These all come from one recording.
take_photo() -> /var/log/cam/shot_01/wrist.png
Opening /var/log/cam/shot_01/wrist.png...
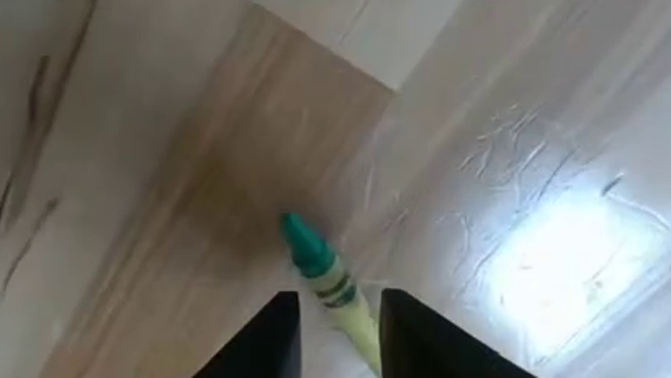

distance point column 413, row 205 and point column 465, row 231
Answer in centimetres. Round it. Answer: The distance is about 2 centimeters.
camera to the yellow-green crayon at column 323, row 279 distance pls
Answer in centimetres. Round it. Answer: Close to 11 centimeters.
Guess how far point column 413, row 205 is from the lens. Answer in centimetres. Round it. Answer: Maybe 11 centimeters.
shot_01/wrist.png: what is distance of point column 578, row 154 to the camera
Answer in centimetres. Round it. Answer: It's roughly 12 centimeters from the lens.
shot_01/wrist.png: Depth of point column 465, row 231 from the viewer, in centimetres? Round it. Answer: That's 12 centimeters.
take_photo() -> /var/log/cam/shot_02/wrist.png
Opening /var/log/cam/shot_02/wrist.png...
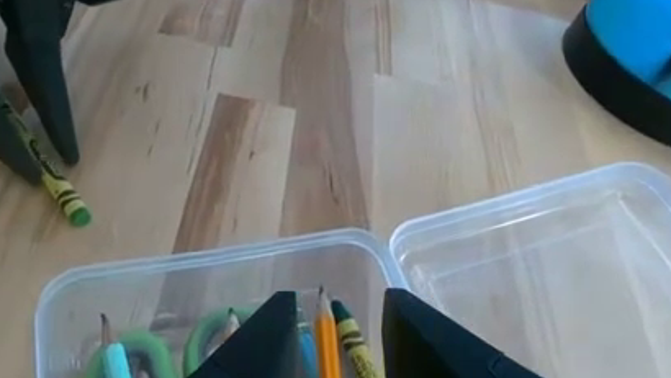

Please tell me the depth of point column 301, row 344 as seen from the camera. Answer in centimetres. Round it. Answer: Maybe 19 centimeters.
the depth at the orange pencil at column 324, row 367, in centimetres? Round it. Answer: The camera is 18 centimeters from the orange pencil at column 324, row 367.
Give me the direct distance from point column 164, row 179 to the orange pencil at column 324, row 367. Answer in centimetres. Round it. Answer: It comes to 12 centimeters.
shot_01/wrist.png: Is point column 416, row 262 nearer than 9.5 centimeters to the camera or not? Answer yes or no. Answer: No.
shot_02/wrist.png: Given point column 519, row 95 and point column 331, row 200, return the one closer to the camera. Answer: That's point column 331, row 200.
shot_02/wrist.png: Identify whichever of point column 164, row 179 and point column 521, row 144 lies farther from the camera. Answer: Point column 521, row 144, I'd say.
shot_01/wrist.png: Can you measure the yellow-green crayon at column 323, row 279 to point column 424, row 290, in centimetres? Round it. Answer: Somewhere around 3 centimeters.
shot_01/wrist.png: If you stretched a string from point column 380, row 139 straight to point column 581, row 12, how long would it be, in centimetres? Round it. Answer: That's roughly 4 centimeters.
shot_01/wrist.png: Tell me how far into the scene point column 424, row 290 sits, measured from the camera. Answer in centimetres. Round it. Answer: About 13 centimeters from the camera.
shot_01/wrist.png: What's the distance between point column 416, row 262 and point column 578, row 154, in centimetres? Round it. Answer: It comes to 4 centimeters.
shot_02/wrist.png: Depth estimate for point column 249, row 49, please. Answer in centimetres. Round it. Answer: I'd estimate 32 centimeters.
